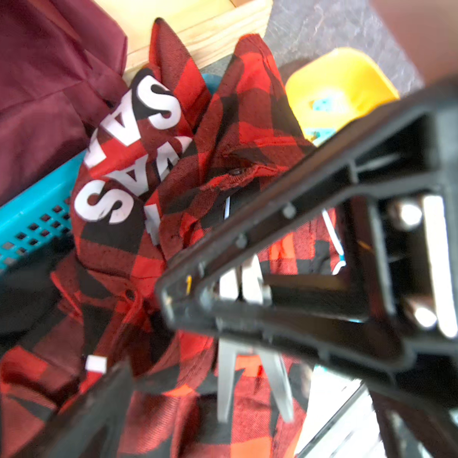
Input: I want to know the distance between the gripper fingertips and the black shirt located at <5, 317>. In cm, please.
Output: approx. 18.3 centimetres
